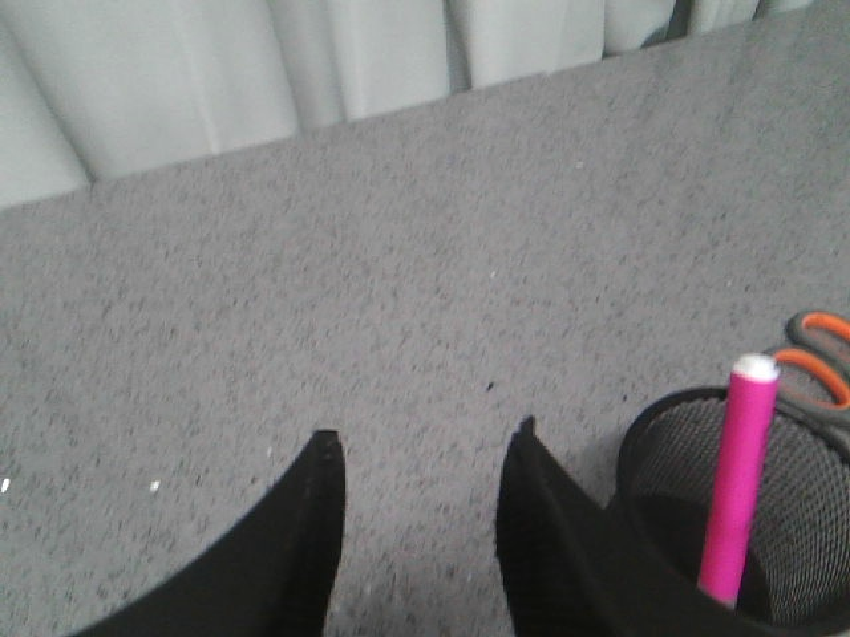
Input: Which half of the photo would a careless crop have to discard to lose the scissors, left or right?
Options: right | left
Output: right
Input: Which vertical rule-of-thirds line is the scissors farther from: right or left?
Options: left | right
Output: left
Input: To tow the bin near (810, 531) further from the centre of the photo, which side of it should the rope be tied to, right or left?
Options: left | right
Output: right
